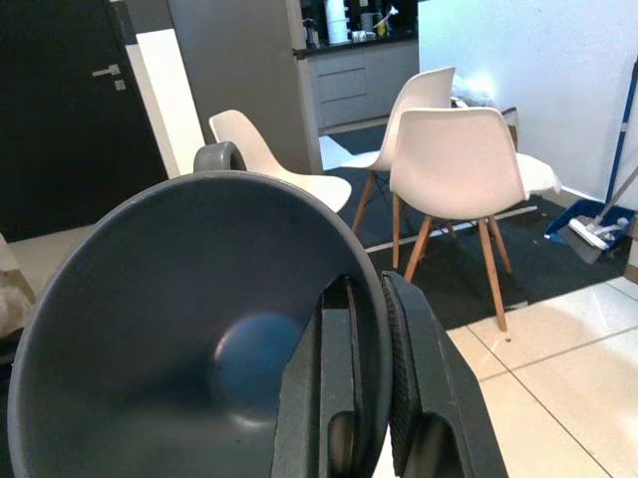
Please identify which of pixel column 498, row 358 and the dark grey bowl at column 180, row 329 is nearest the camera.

The dark grey bowl at column 180, row 329.

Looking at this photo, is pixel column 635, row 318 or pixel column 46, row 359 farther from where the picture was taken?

Pixel column 635, row 318.

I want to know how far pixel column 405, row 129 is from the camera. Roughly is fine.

1029 mm.

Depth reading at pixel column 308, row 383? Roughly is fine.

62 mm.

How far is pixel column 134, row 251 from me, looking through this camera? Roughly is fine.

104 mm.

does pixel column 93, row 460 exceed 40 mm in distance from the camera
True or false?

True.

